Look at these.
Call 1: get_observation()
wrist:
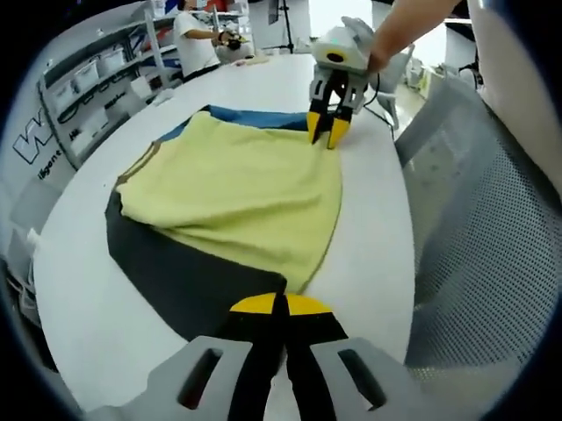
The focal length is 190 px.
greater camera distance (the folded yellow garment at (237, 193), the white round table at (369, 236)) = folded yellow garment
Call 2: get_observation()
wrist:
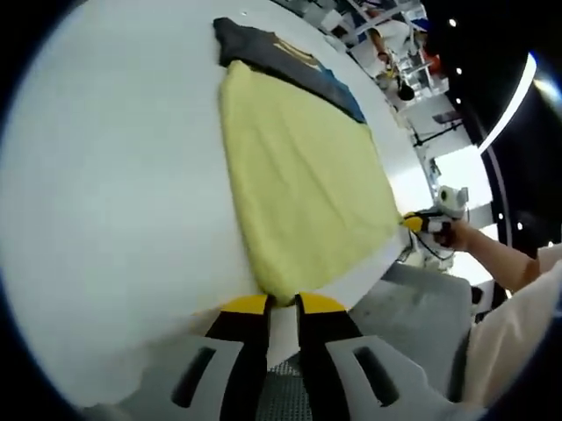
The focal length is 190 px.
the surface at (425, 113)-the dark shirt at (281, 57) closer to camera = dark shirt at (281, 57)
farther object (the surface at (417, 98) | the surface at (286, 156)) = surface at (417, 98)
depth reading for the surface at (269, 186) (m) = 0.145
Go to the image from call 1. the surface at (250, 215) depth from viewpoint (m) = 0.197
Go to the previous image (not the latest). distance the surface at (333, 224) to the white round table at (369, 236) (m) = 0.039
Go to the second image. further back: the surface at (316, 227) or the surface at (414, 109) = surface at (414, 109)
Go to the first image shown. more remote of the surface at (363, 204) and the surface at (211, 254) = surface at (363, 204)
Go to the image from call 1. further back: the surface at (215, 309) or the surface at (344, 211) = surface at (344, 211)
